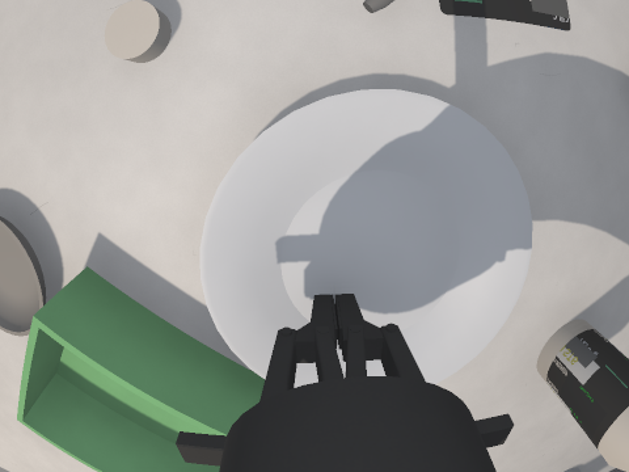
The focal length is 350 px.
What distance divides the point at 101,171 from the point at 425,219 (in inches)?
6.43

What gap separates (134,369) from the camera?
138 millimetres

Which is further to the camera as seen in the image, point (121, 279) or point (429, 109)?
point (121, 279)

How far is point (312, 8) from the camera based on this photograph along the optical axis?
5.17 inches

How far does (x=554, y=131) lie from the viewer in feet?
0.509

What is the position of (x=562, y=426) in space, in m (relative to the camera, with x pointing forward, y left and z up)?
(0.254, -0.254, -0.195)

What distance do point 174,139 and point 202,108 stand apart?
0.064 feet

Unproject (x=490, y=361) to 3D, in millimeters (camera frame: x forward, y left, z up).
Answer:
(206, -120, -86)

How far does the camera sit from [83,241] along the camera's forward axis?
161 millimetres

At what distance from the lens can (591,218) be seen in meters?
0.175

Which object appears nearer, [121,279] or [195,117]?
[195,117]

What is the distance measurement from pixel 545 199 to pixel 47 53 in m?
0.285

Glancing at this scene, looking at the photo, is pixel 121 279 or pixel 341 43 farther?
pixel 121 279

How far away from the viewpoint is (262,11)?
0.428 feet

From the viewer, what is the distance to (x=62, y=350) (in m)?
0.180

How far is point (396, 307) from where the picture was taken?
0.590 feet

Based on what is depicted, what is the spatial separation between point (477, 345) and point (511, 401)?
0.109 m
